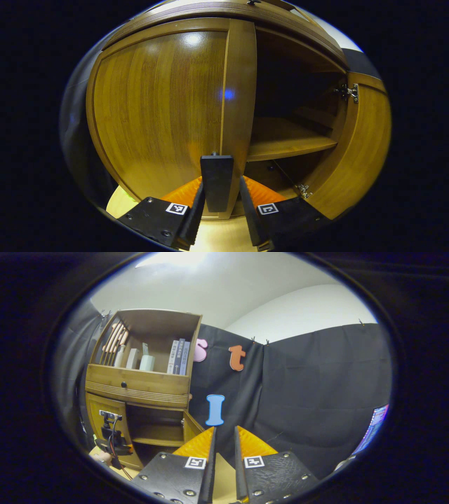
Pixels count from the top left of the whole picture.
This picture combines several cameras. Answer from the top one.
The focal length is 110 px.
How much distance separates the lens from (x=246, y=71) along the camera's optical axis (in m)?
0.086

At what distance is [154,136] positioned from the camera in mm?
108

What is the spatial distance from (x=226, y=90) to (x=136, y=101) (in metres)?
0.098

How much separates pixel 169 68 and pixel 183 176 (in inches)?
5.83

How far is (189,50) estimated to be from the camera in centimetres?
8.0

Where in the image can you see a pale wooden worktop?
(217,234)

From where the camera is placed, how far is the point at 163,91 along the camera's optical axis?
3.65 inches

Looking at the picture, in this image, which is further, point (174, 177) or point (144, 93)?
point (174, 177)

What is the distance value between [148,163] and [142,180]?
60mm

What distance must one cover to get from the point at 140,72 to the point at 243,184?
0.589 ft

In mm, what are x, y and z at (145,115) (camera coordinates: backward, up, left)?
(-98, 15, 84)

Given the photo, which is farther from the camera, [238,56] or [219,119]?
[219,119]

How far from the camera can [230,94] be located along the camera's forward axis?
0.091 meters

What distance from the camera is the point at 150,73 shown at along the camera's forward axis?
0.274ft

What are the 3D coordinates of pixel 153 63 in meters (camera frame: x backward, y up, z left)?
(-0.080, 0.074, 0.072)

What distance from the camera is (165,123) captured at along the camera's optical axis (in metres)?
0.104

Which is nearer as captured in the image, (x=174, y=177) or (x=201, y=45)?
(x=201, y=45)

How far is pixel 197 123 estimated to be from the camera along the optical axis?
0.109m
